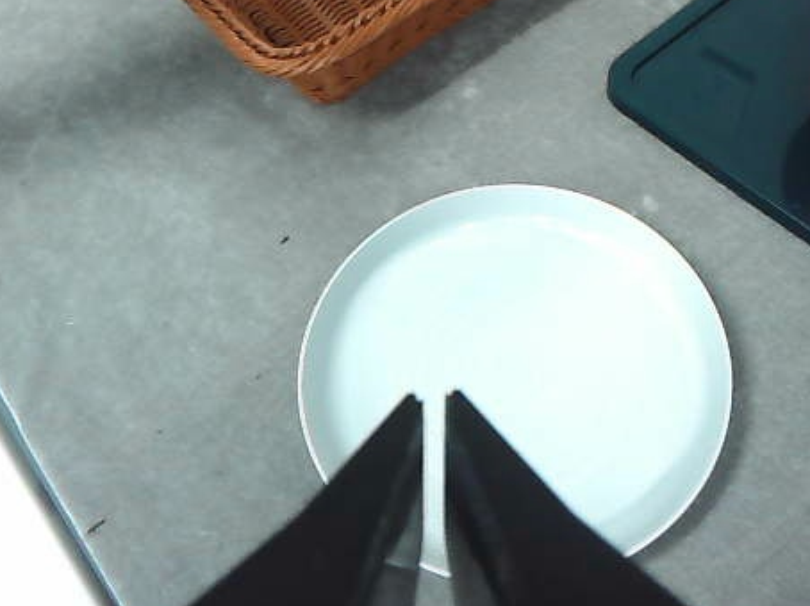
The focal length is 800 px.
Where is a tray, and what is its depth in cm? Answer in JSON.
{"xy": [719, 81], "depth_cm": 43.8}
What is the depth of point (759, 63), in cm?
44.1
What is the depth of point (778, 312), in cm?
36.4
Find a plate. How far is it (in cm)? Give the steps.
Position in the image: (525, 298)
Endpoints: (298, 399), (727, 350)
Size in the image = sqrt((727 - 298)**2 + (399 - 350)**2) = 432 px
Physical size ~ 18.6 cm
Distance from the camera = focal length * physical size / size in the image = 800 * 18.6 / 432 = 34.4 cm
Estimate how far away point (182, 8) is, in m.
0.542
